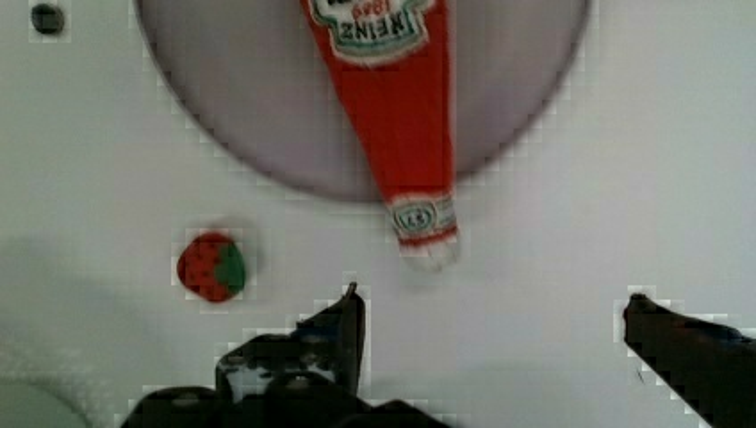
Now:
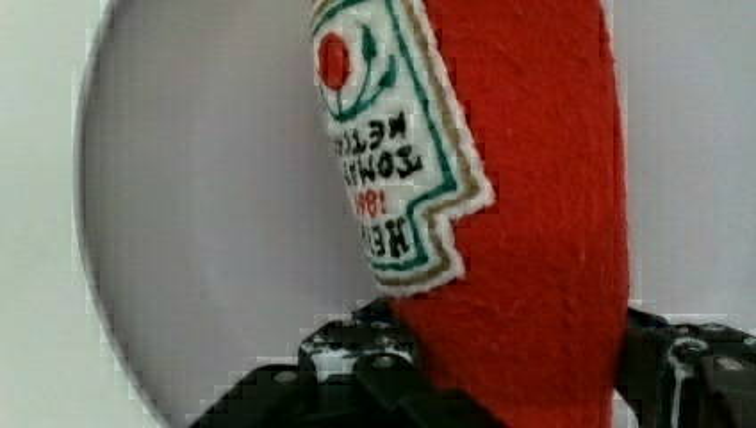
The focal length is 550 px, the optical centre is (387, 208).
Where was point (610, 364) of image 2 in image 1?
moved
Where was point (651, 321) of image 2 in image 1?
on the gripper
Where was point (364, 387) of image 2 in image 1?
on the gripper
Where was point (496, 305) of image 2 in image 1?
out of view
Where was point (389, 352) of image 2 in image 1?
on the gripper
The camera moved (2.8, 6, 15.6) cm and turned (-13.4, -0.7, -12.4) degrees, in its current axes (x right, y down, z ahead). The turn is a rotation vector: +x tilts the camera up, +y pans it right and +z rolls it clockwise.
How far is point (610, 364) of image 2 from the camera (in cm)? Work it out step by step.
Same point in image 1: it moved, so can't triangulate
Estimated depth ≈ 13.1 cm
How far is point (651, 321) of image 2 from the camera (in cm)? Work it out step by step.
Same point in image 1: it moves with the camera, so can't triangulate
Estimated depth ≈ 14.1 cm
